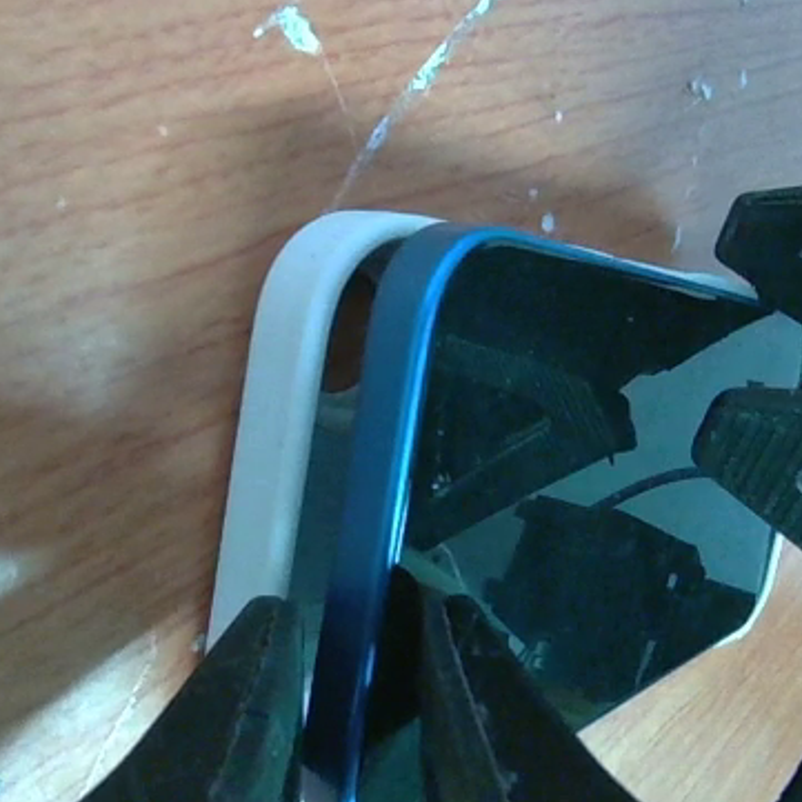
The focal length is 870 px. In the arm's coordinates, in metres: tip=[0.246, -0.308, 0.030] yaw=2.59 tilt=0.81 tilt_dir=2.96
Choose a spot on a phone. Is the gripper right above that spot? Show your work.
Phone: at (540, 374)
Spot straight below the gripper: (360, 649)
Gap right in the picture ≈ 0.031 m
Gap up in the picture ≈ 0.026 m
Picture right, in the arm's axes = (cos(yaw), sin(yaw)) = (cos(2.59), sin(2.59)) = (-0.852, 0.524)
Picture up, in the arm's axes = (-sin(yaw), cos(yaw)) = (-0.524, -0.852)
Move = gap right × picture right + gap up × picture up = 0.031 × (-0.852, 0.524) + 0.026 × (-0.524, -0.852) = (-0.040, -0.006) m
Target = tip + move = (0.246, -0.308) + (-0.040, -0.006) = (0.206, -0.314) m
Distance to move = √((-0.040)² + (-0.006)²) = 0.040 m
Lined up (within 0.02 m)? 0.040 ≥ 0.02, so no
